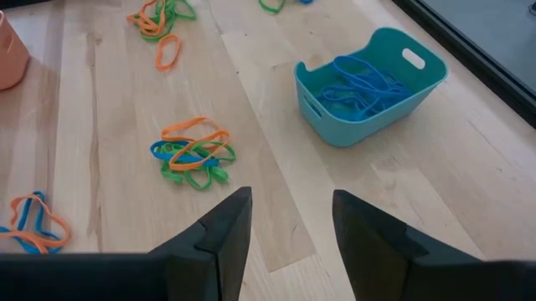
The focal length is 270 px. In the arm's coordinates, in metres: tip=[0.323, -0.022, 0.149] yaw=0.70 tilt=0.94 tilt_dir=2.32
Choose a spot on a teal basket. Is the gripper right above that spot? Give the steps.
Teal basket: pixel (341, 133)
Going straight down, the gripper lands at: (294, 270)
Gap right in the picture ≈ 0.053 m
Gap up in the picture ≈ 0.122 m
Picture right, in the arm's axes = (cos(yaw), sin(yaw)) = (cos(0.70), sin(0.70)) = (0.765, 0.644)
Picture up, in the arm's axes = (-sin(yaw), cos(yaw)) = (-0.644, 0.765)
Move = gap right × picture right + gap up × picture up = 0.053 × (0.765, 0.644) + 0.122 × (-0.644, 0.765) = (-0.038, 0.127) m
Target = tip + move = (0.323, -0.022) + (-0.038, 0.127) = (0.285, 0.105) m
Length of the move = √((-0.038)² + 0.127²) = 0.133 m
Lined up (within 0.02 m)? 0.133 ≥ 0.02, so no
